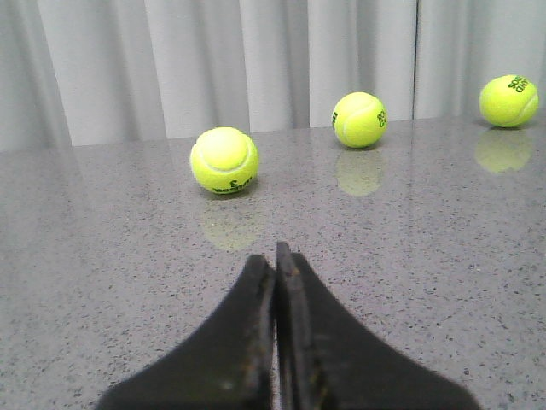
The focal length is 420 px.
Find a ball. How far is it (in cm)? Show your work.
Position in the image: (508, 98)
Edge pixels: (509, 75), (509, 126)
Size in pixels = 126 - 75 = 51 px
Actual size ≈ 6.4 cm
Depth = focal length · actual size / size in pixels = 420 · 6.4 / 51 = 52.7 cm
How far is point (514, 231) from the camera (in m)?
0.307
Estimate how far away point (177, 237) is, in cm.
34.9
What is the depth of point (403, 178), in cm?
42.3
